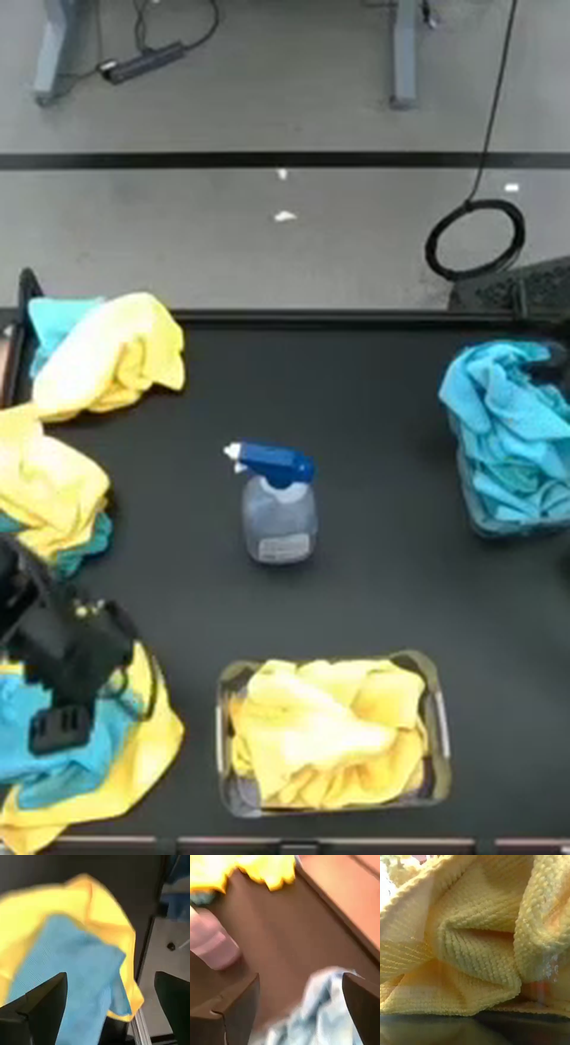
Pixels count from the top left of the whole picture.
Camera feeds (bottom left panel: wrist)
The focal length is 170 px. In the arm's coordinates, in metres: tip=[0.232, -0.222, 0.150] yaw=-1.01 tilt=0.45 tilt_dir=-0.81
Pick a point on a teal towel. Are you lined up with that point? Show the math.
Teal towel: at (77, 971)
Going straight down, the gripper lands at: (63, 945)
Offset right in the picture ≈ 0.012 m
Offset up in the picture ≈ -0.030 m
Picture right, in the arm's axes = (cos(yaw), sin(yaw)) = (cos(-1.01), sin(-1.01)) = (0.532, -0.847)
Picture up, in the arm's axes = (-sin(yaw), cos(yaw)) = (0.847, 0.532)
Move = offset right × picture right + offset up × picture up = 0.012 × (0.532, -0.847) + (-0.030) × (0.847, 0.532) = (-0.019, -0.026) m
Goal = tip + move = (0.232, -0.222) + (-0.019, -0.026) = (0.213, -0.248) m
Distance to move = √((-0.019)² + (-0.026)²) = 0.032 m
Lined up (within 0.02 m)? 0.032 ≥ 0.02, so no
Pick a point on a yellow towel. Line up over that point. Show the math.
Yellow towel: at (3, 960)
Going straight down, the gripper lands at: (63, 945)
Offset right in the picture ≈ -0.069 m
Offset up in the picture ≈ -0.017 m
Picture right, in the arm's axes = (cos(yaw), sin(yaw)) = (cos(-1.01), sin(-1.01)) = (0.532, -0.847)
Picture up, in the arm's axes = (-sin(yaw), cos(yaw)) = (0.847, 0.532)
Move = offset right × picture right + offset up × picture up = -0.069 × (0.532, -0.847) + (-0.017) × (0.847, 0.532) = (-0.051, 0.049) m
Goal = tip + move = (0.232, -0.222) + (-0.051, 0.049) = (0.181, -0.173) m
Distance to move = √((-0.051)² + 0.049²) = 0.071 m
Already lined up (within 0.02 m)? 0.071 ≥ 0.02, so no
